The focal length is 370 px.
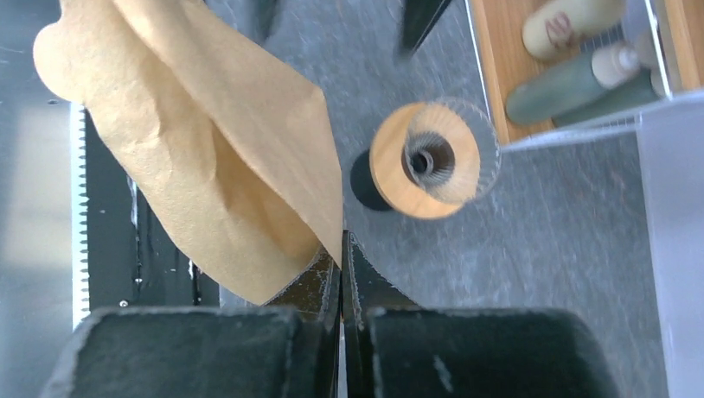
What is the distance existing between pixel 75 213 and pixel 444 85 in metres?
0.513

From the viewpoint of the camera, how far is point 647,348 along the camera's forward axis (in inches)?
24.57

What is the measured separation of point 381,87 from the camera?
1.747ft

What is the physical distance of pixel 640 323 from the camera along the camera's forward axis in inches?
24.57

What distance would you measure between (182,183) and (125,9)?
0.047 meters

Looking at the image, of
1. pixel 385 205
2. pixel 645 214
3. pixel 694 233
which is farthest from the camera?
pixel 645 214

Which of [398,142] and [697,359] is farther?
[697,359]

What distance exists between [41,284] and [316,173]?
437 millimetres

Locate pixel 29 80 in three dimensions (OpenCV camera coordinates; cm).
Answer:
(-36.9, -13.6, 41.6)

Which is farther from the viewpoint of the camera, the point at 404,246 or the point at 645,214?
the point at 645,214

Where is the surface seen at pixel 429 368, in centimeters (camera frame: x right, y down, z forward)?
(0.6, 1.4, 3.1)

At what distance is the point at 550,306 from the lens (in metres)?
0.580

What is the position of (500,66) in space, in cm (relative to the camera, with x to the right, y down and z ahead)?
(22.9, -20.4, 57.4)

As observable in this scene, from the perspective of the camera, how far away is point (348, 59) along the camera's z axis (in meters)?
0.523

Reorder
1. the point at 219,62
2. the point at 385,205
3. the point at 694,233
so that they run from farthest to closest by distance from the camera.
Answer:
the point at 694,233 → the point at 385,205 → the point at 219,62

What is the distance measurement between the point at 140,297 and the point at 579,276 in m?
0.635

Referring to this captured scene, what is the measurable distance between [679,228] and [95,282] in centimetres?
84.8

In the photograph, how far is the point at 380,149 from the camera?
1.217 ft

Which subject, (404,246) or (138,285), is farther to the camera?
(404,246)

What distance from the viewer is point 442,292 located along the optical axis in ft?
1.751

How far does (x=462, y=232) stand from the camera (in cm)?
54.9

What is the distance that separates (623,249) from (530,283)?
0.194m

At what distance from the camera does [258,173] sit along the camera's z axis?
0.108 meters
